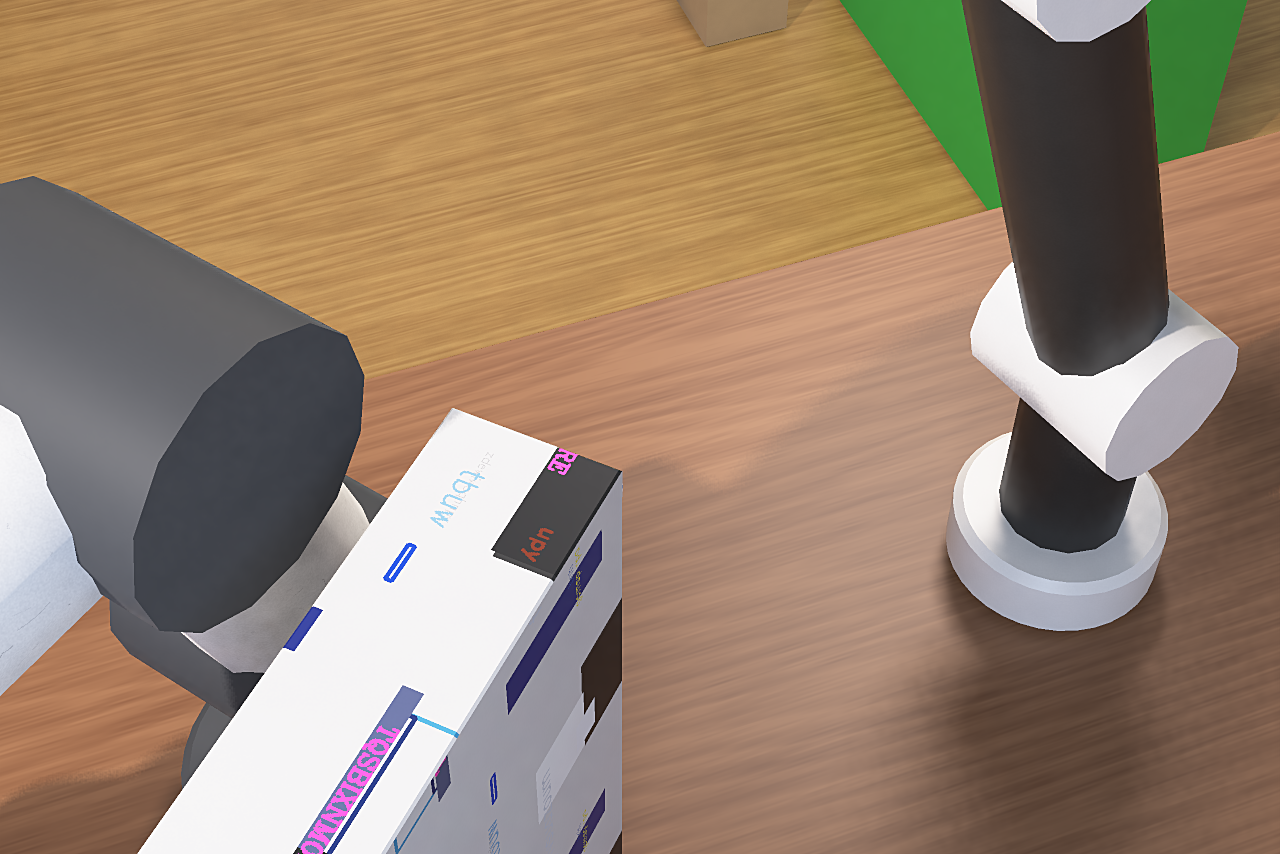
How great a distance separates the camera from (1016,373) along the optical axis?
2.733 ft

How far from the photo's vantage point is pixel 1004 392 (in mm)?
1007

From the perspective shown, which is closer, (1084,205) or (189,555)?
(189,555)

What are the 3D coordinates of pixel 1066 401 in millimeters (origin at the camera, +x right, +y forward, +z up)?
(170, 815, 10)

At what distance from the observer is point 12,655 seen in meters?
0.551

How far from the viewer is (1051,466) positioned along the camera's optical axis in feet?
2.829

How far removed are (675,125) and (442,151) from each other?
0.784ft

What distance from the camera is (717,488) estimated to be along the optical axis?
0.966 metres

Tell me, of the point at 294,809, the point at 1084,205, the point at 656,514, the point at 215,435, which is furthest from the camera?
the point at 656,514

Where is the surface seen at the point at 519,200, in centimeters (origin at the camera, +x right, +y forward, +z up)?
(-11.9, 201.7, 22.3)

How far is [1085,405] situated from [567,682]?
11.51 inches

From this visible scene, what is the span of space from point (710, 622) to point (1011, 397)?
202 mm

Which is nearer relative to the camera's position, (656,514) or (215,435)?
(215,435)

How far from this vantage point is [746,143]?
81.61 inches

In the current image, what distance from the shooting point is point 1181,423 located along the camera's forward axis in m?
0.835

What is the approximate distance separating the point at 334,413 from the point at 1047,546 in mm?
408

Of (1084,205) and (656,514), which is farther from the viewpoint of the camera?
(656,514)

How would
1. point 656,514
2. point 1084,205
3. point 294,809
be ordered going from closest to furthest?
point 294,809 < point 1084,205 < point 656,514

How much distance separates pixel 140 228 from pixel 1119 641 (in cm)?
50.0

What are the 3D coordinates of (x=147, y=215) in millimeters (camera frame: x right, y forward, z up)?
(-482, 1999, 207)

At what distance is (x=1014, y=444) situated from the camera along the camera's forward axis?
0.884 meters

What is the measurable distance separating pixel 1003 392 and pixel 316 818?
570 mm

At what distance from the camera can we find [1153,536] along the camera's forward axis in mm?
906
